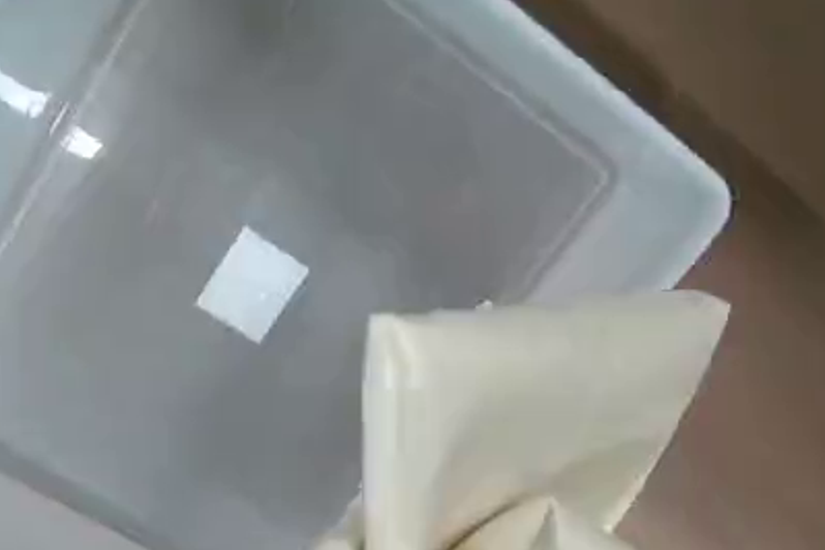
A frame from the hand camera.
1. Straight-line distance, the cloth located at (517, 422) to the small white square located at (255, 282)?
Approx. 23.8 cm.
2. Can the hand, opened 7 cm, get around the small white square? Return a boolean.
True
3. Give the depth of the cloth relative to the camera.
Approx. 17.4 cm.
